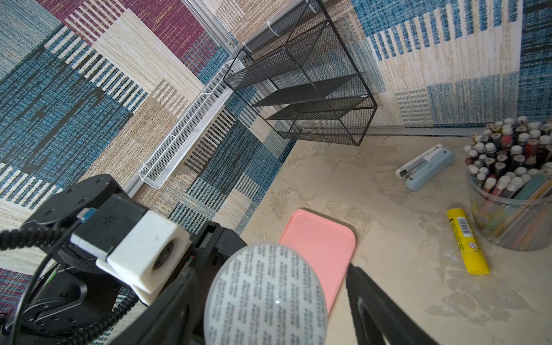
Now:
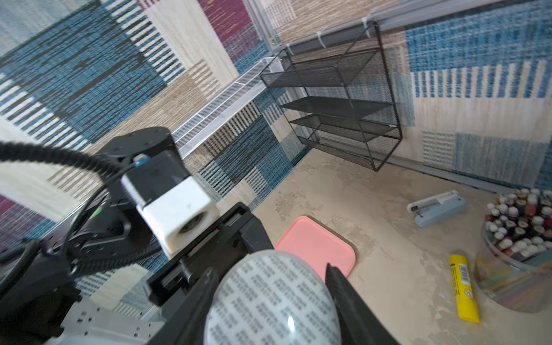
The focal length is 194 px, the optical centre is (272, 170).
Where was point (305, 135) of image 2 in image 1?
[286, 129]
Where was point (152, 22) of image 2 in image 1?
[102, 55]
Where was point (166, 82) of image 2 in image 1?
[131, 111]
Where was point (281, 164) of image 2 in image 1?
[269, 163]
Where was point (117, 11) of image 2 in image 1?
[63, 53]
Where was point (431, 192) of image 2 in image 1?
[417, 152]
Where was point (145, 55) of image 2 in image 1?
[103, 89]
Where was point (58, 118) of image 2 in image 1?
[26, 174]
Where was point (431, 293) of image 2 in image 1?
[436, 254]
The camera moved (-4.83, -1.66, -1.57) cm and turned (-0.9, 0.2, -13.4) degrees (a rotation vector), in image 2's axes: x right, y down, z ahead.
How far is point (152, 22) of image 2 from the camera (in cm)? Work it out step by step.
In image 1: (102, 55)
Lens distortion: small, but non-square pixels can throw off triangulation
Estimated depth ≈ 52.3 cm
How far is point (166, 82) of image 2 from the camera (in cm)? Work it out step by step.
In image 1: (131, 111)
Lens distortion: small, but non-square pixels can throw off triangulation
Estimated depth ≈ 57.9 cm
